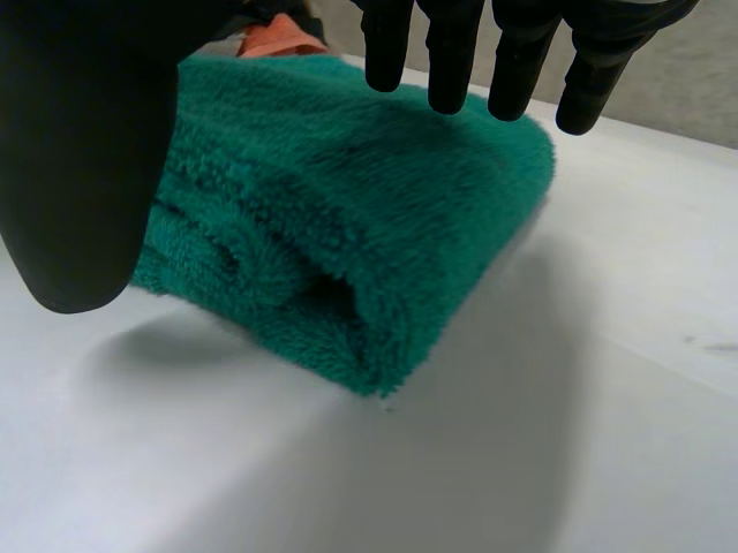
whether the point at column 221, row 347 is farther from the viewer than the point at column 496, row 295
(yes/no)
No
whether the point at column 647, row 504 is farther from the viewer than the point at column 712, row 163
(yes/no)
No
whether the point at column 616, row 174 is farther from the viewer than the point at column 275, row 471
(yes/no)
Yes
Need depth of the point at column 114, row 484 from the camera. (Unit: cm)
About 10.0 cm
